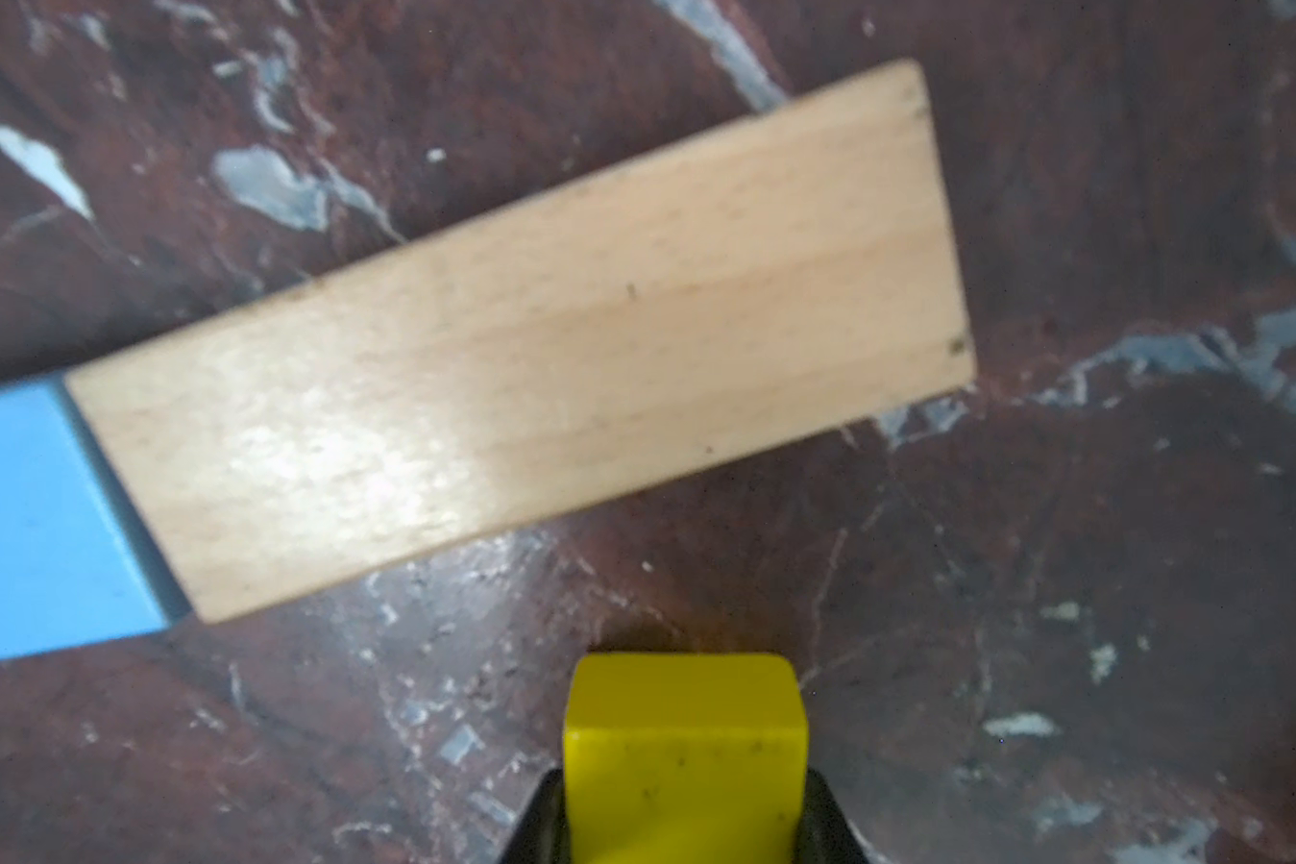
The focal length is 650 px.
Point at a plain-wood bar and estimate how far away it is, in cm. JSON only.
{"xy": [529, 346], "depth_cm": 6.5}
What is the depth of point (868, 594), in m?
0.089
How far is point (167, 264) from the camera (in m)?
0.078
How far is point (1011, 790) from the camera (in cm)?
9.8
